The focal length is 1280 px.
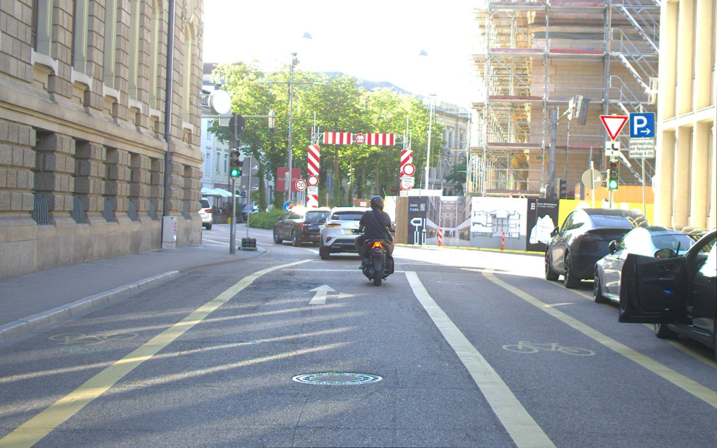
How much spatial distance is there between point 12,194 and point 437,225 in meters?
30.7

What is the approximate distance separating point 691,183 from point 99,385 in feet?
87.5

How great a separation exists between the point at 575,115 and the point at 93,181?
1261 inches

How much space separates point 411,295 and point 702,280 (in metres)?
7.80

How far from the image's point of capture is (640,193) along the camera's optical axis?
5033cm

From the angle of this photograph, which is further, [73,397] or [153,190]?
[153,190]

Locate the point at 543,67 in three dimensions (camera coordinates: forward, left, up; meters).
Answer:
(56.46, -8.28, 6.67)

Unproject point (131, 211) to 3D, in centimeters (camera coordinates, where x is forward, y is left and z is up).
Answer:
(3214, 564, 21)

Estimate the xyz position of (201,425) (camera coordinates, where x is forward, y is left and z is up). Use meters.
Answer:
(8.96, 1.08, -1.43)

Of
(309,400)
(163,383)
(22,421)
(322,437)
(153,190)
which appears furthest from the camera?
(153,190)

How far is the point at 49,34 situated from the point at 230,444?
1856 centimetres

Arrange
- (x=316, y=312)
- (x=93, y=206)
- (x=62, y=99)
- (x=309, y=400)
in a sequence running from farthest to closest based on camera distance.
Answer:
(x=93, y=206) → (x=62, y=99) → (x=316, y=312) → (x=309, y=400)

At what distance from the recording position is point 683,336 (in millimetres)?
15680

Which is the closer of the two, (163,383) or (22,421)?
(22,421)

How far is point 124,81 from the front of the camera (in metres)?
31.9

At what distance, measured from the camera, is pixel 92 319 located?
1720 cm

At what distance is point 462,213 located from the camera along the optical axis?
49.9 metres

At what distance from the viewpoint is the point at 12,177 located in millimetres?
21503

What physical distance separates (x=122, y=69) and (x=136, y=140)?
1782mm

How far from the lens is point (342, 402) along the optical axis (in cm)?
995

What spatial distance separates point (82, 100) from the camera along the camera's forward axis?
1064 inches

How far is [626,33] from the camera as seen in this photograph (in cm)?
5615
